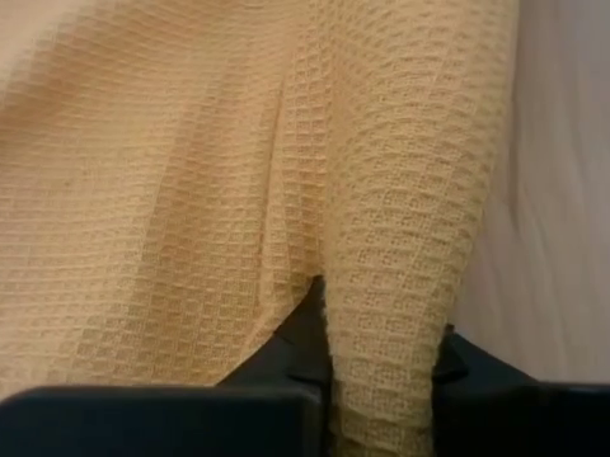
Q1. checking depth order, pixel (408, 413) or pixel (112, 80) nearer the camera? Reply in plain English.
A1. Looks like pixel (408, 413).

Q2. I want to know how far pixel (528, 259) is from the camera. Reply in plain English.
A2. I'd say 11.9 cm.

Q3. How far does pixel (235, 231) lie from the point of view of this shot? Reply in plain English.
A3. 12.1 cm from the camera.

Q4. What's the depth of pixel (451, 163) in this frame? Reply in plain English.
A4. 8.2 cm from the camera.

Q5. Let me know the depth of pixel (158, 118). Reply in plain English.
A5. It's about 13.5 cm away.

